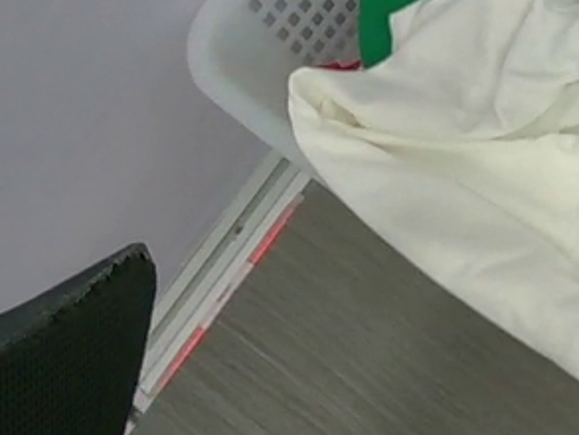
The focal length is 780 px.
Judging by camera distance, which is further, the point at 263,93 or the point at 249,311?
the point at 249,311

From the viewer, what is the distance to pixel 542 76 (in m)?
0.32

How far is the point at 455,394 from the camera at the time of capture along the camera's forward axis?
1.348 feet

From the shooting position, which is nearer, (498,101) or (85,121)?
(498,101)

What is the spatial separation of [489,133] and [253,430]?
22.2 cm

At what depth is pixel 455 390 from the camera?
1.350 ft

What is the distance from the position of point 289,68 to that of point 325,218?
0.09 meters

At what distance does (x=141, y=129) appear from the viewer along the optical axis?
43.3cm

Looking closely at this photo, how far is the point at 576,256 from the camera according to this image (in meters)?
0.32

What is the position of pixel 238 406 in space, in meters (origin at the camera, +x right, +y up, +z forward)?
(-0.028, -0.106, 0.453)

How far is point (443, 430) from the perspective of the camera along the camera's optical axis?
0.41 m

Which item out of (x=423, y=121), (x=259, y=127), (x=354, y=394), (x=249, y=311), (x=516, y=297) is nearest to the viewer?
(x=516, y=297)

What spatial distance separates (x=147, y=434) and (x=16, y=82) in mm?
220

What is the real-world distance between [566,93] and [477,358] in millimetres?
161

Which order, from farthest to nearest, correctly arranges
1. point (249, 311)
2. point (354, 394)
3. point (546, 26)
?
point (249, 311) > point (354, 394) > point (546, 26)

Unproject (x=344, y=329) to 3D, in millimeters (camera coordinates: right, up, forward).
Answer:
(32, -63, 441)

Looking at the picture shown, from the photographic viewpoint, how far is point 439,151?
1.092ft

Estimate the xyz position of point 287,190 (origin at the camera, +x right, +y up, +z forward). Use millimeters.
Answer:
(0, 17, 479)

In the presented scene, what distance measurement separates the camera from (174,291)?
0.50 metres

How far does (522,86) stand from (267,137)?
12.2 cm

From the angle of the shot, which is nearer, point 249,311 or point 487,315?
point 487,315

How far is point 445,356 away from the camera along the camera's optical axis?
0.42 metres
